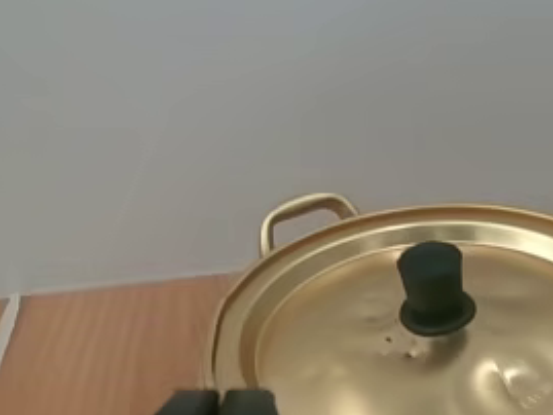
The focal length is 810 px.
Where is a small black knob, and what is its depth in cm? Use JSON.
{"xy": [438, 307], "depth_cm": 28.3}
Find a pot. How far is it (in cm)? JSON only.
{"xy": [473, 364], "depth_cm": 27.1}
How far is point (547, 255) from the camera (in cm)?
33.7
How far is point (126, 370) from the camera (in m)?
0.422
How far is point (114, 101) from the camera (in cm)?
45.6
